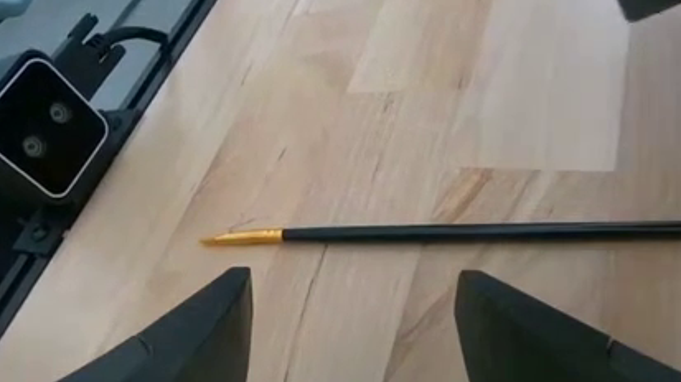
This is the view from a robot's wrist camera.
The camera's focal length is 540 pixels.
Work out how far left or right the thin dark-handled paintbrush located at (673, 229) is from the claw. Probably 75 mm to the right.
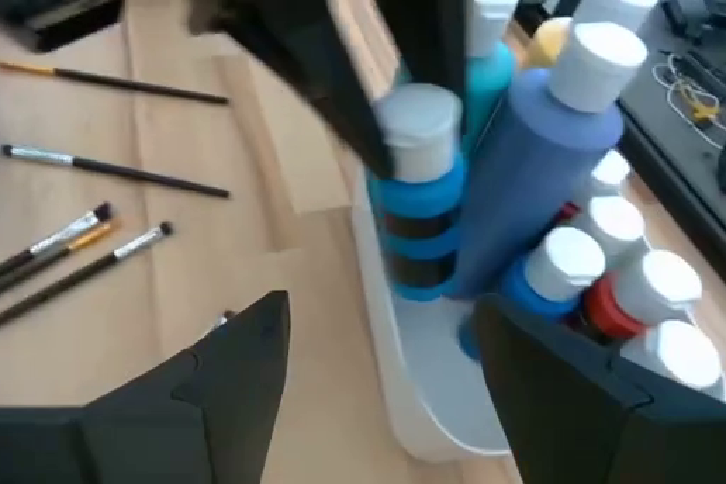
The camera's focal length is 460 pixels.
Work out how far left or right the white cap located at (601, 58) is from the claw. Probably 80 mm to the right.
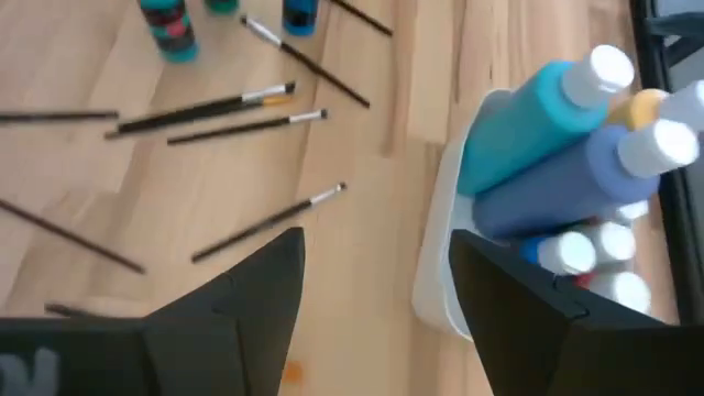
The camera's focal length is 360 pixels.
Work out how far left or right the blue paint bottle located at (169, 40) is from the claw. Probably 160 mm to the left.
